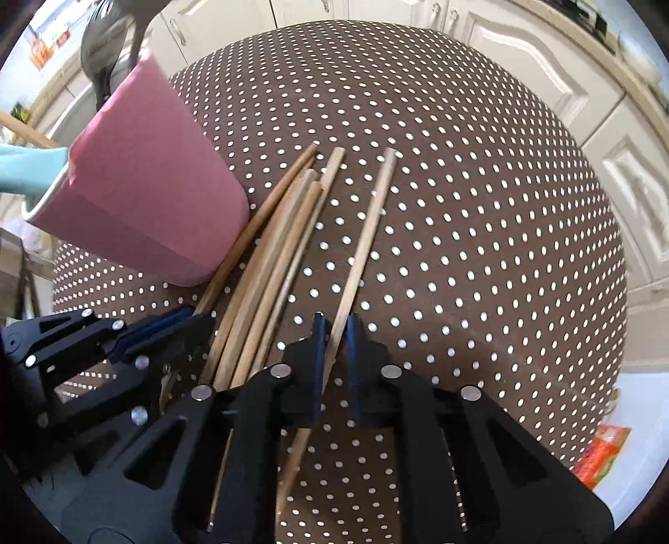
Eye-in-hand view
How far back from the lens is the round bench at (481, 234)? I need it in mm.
Its depth is about 132 millimeters.

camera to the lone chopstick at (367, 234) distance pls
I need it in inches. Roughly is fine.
Around 5 inches.

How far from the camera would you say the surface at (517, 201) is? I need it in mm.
The surface at (517, 201) sits about 136 millimeters away.

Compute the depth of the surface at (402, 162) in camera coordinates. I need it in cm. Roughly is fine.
Roughly 15 centimeters from the viewpoint.

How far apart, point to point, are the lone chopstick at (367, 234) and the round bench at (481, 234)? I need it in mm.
They're about 68 millimeters apart.

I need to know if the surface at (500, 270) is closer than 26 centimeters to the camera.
yes

